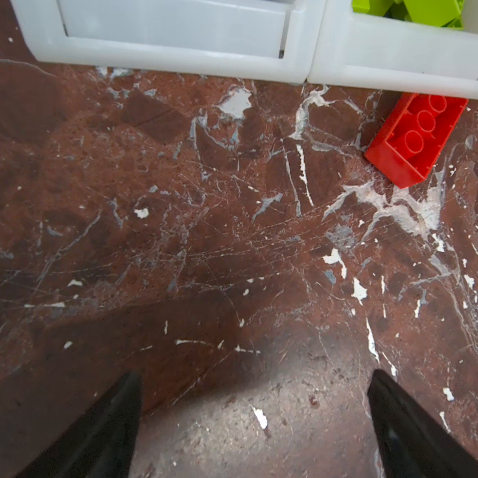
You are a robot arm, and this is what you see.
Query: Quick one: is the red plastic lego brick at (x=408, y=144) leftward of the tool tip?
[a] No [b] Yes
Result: [a] No
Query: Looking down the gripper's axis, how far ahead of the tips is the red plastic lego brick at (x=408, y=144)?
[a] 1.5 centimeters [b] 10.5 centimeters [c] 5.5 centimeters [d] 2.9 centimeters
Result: [b] 10.5 centimeters
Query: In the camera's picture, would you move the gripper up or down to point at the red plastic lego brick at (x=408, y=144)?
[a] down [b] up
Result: [b] up
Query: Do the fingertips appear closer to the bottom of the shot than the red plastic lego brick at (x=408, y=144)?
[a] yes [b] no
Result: [a] yes
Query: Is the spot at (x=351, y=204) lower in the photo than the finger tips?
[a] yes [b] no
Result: [b] no
